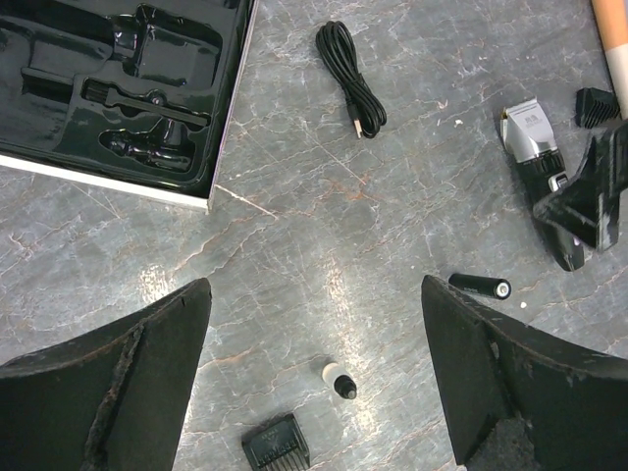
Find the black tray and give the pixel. (118, 108)
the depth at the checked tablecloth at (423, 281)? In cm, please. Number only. no checked tablecloth visible
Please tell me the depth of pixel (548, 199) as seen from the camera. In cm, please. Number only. 34.0
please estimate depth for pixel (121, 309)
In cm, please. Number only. 30.7
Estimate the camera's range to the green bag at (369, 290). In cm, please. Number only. no green bag in view
